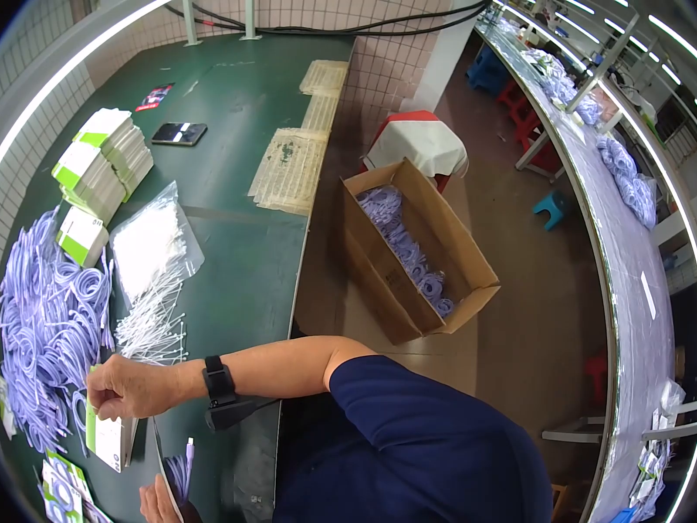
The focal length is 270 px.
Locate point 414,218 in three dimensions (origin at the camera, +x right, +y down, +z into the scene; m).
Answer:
(0.287, -0.190, 1.138)

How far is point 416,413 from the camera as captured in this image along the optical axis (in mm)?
198

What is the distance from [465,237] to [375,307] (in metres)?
0.458

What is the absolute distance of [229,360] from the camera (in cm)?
29.8

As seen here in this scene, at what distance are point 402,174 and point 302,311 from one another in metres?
0.835

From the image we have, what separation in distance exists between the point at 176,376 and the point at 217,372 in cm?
5.3

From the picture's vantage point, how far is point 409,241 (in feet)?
4.030

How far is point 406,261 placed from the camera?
114.2 centimetres

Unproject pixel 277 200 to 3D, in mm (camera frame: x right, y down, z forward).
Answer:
(-138, -118, 499)

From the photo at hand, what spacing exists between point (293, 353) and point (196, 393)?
14.1 cm

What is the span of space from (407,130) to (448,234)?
49.7 cm

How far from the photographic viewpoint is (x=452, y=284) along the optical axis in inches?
44.25

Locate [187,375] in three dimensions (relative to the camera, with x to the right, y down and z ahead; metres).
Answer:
(-0.194, 0.136, 0.257)

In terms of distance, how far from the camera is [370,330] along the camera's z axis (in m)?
1.229

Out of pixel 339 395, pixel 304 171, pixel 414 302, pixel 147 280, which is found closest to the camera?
pixel 339 395

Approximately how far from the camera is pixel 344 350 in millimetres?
360

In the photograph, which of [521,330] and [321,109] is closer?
[321,109]

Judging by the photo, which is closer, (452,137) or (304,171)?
(304,171)

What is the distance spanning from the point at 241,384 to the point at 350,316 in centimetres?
95.8

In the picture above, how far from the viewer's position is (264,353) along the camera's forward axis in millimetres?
323

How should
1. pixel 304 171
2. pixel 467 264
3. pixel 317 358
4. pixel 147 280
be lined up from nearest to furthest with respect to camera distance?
pixel 317 358, pixel 147 280, pixel 304 171, pixel 467 264

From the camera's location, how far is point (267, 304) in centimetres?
51.4

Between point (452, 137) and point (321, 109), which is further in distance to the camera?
point (452, 137)
